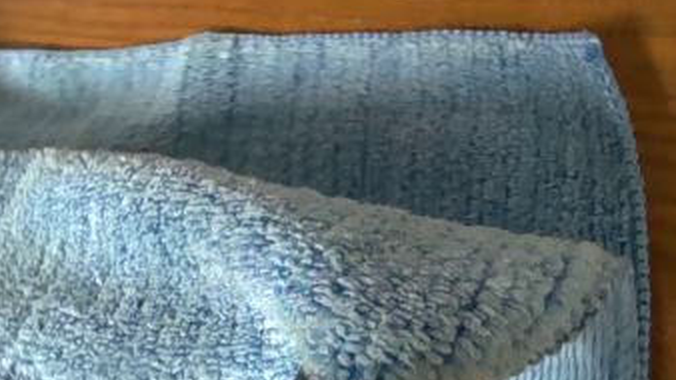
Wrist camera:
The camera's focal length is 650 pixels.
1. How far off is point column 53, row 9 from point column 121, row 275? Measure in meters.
0.120 m
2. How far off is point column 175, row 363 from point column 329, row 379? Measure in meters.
0.089 m
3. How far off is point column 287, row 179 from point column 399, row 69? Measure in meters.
0.044 m
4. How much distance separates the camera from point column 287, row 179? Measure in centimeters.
18.6 cm
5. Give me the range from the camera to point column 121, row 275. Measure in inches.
7.0 in
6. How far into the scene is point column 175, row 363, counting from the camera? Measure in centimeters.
16.3 cm
